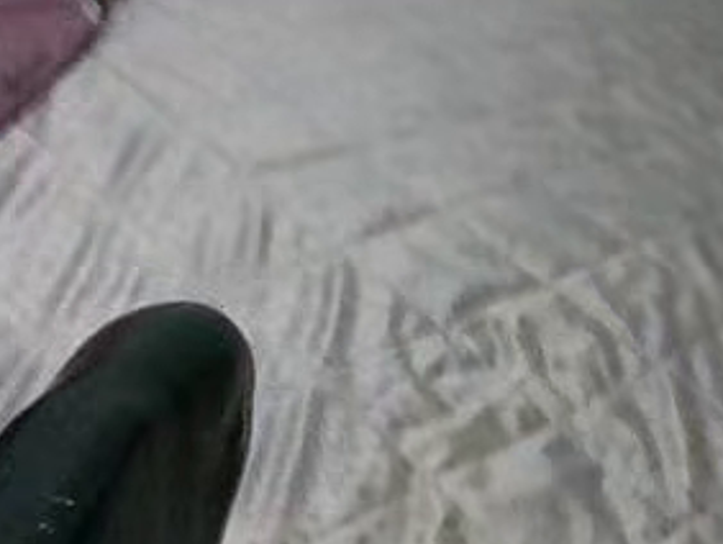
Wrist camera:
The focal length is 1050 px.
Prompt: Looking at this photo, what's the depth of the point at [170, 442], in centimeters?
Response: 8 centimeters.

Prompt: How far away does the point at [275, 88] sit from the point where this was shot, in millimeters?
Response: 810 millimeters.

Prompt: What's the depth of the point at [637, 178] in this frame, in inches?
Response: 31 inches.

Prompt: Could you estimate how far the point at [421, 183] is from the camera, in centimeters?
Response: 73 centimeters.

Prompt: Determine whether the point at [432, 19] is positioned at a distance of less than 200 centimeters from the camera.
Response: Yes.

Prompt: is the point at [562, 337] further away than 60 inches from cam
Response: No.

